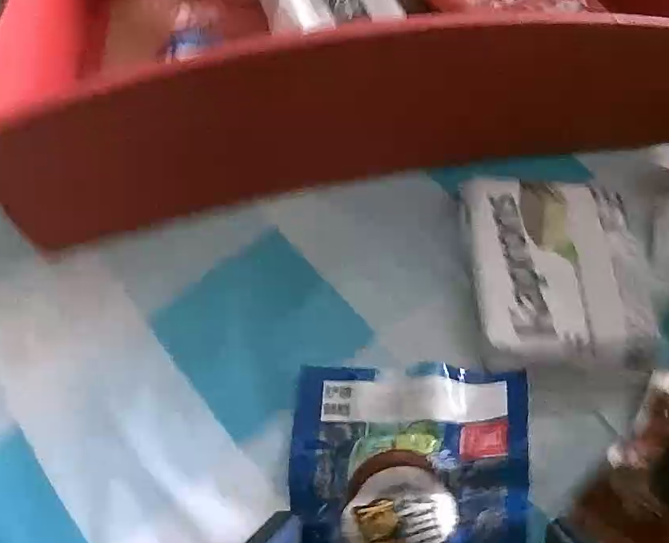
Based on this photo, what's the distance between the spot at pixel (x=616, y=161) and the spot at pixel (x=332, y=433)?
1. 15.9cm
2. 8.9cm
Answer: 1
Which one is more in the foreground, the spot at pixel (x=332, y=433) or the spot at pixel (x=282, y=131)?
1. the spot at pixel (x=332, y=433)
2. the spot at pixel (x=282, y=131)
Answer: 1
How far into the scene is the spot at pixel (x=616, y=161), counting from the camera?
1. 43.3cm
2. 22.2cm
Answer: 2
